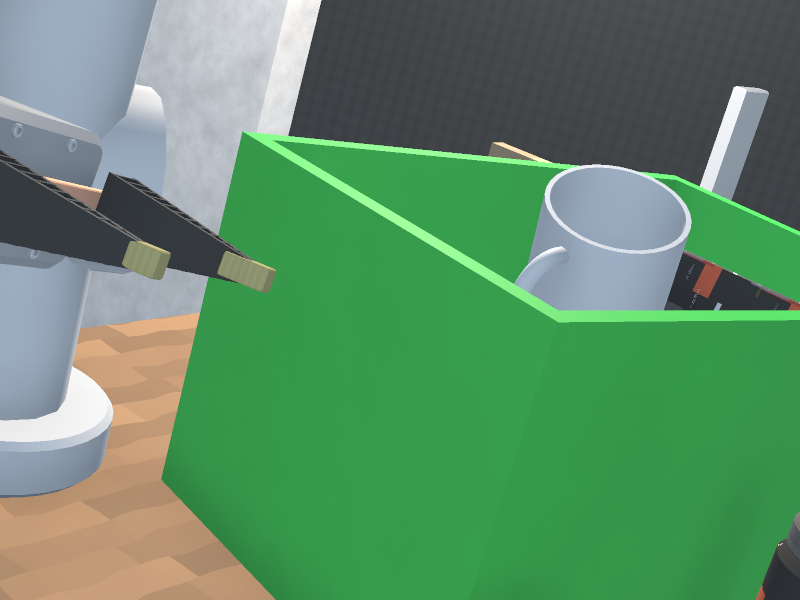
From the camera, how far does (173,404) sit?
917 millimetres

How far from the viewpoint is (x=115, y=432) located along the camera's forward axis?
2.803 feet

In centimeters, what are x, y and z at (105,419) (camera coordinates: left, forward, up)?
(17.3, 79.1, -7.0)

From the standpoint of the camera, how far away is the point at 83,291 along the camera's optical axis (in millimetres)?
765

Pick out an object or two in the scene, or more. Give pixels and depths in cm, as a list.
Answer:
- mug (610, 221): 81.1 cm

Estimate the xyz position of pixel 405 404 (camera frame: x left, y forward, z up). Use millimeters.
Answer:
(-3, 638, -50)

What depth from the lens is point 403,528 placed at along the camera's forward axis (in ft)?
2.10

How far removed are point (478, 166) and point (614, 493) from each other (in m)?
0.28

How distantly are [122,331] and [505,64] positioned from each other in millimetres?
3072

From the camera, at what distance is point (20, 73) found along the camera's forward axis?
679 millimetres

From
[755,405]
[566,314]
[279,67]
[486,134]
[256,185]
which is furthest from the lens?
[486,134]

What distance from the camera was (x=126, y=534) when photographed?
74.2 centimetres

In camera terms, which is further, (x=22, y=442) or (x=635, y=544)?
(x=22, y=442)

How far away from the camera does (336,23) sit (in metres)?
4.02

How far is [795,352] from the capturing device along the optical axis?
688mm

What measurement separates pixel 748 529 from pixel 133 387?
16.75 inches

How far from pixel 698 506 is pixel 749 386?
0.225 feet

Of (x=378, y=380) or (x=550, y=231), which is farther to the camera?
(x=550, y=231)
